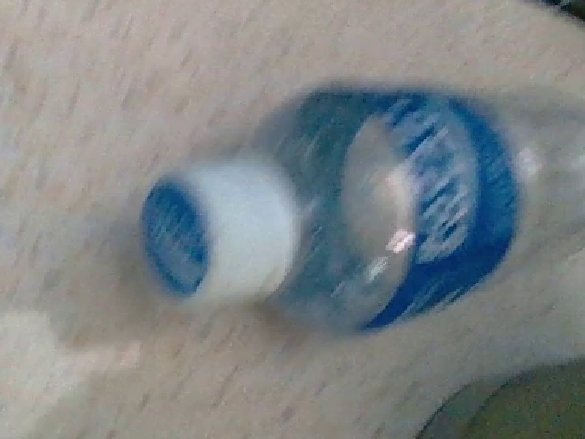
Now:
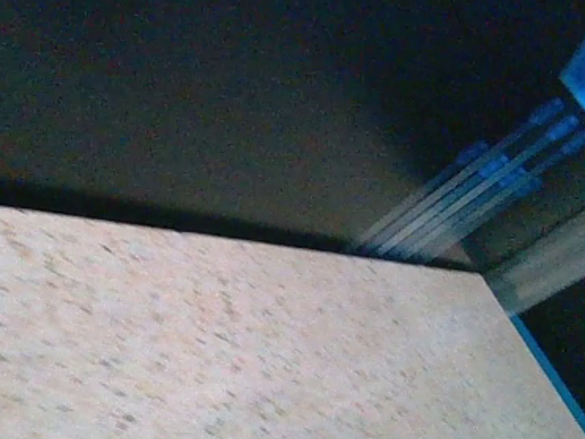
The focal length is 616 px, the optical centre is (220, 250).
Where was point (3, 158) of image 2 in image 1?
out of view
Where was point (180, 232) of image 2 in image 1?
out of view
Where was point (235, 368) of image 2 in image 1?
out of view
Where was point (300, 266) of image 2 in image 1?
out of view
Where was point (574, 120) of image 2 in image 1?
out of view
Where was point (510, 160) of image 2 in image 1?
out of view
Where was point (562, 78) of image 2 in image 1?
out of view
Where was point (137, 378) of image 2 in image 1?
out of view
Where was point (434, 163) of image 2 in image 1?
out of view
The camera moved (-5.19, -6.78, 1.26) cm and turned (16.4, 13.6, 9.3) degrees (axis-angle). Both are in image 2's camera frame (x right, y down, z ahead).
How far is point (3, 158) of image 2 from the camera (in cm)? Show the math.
Match in image 1: out of view, so can't triangulate
Depth ~ 18.1 cm
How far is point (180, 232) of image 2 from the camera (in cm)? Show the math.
Match in image 1: out of view, so can't triangulate
Depth ~ 25.0 cm
